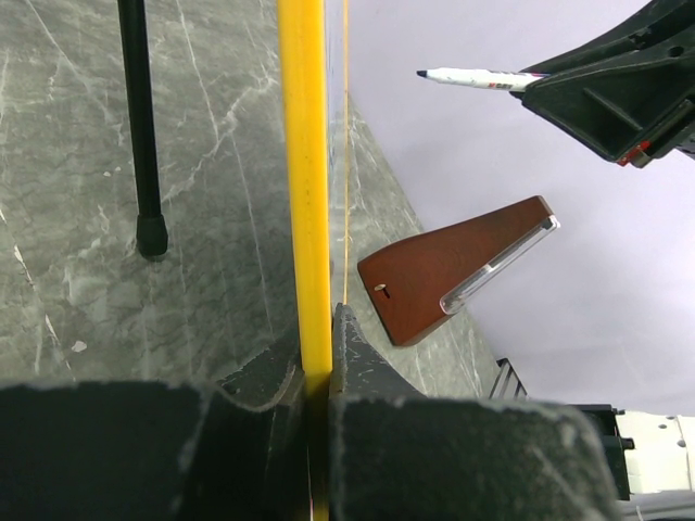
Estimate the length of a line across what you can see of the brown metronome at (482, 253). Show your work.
Real size ~ 20.1 cm
Edge pixels: (374, 307), (554, 218)
Apparent size = sqrt((554 - 374)**2 + (307 - 218)**2) = 201 px
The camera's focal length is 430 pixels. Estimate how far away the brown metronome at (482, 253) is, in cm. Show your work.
Distance = focal length * real size / apparent size = 430 * 20.1 / 201 = 43.0 cm
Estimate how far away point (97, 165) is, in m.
0.28
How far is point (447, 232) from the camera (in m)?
0.44
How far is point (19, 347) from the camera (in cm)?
19.8
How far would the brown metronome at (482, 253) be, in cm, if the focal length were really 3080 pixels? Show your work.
Distance = focal length * real size / apparent size = 3080 * 20.1 / 201 = 308.0 cm
